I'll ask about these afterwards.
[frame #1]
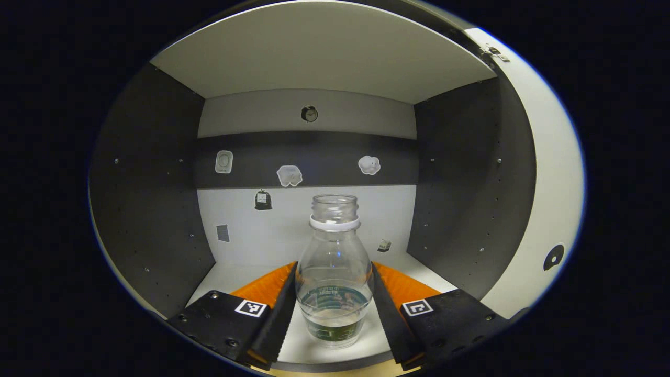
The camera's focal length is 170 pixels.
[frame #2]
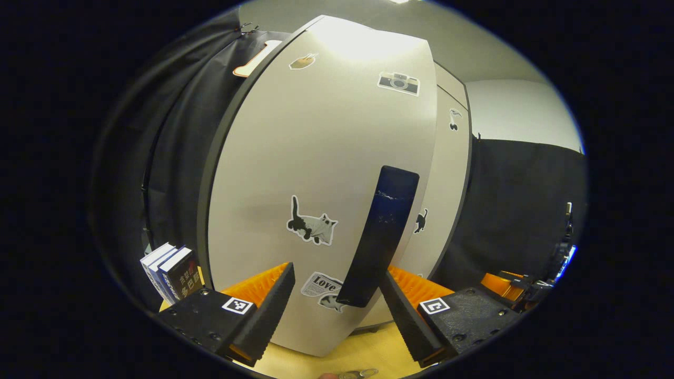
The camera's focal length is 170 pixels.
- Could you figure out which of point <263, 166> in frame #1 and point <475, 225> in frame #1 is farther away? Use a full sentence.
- When point <263, 166> in frame #1 and point <475, 225> in frame #1 are compared by camera distance, the farther is point <263, 166> in frame #1.
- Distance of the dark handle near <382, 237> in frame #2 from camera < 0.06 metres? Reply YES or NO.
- NO
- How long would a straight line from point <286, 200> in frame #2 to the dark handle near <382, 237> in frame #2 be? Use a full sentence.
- A string stretched from point <286, 200> in frame #2 to the dark handle near <382, 237> in frame #2 would measure 0.09 metres.
